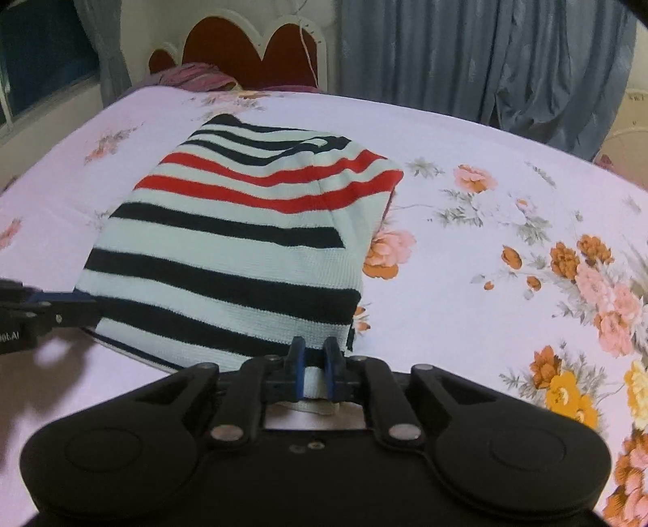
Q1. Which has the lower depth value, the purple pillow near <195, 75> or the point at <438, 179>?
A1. the point at <438, 179>

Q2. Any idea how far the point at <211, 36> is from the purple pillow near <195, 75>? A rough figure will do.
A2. about 48 cm

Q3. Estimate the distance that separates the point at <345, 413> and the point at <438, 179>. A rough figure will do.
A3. about 25 cm

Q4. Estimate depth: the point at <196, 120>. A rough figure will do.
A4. about 44 cm

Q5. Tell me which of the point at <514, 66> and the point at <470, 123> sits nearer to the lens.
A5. the point at <470, 123>

